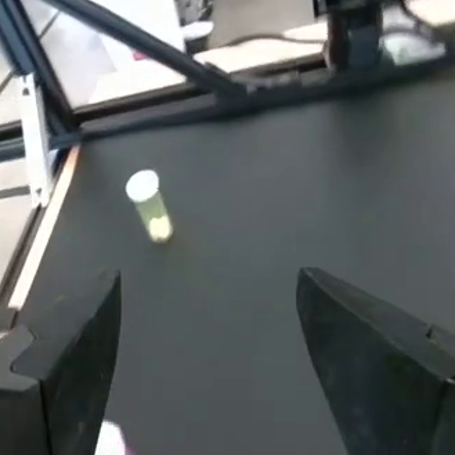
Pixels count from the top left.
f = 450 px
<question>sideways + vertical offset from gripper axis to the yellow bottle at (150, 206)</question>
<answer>Left: 2.4 centimetres, then down: 7.6 centimetres.</answer>
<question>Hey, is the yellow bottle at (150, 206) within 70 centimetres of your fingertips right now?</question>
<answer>Yep.</answer>
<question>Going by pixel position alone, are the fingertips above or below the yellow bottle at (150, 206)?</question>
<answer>Below.</answer>
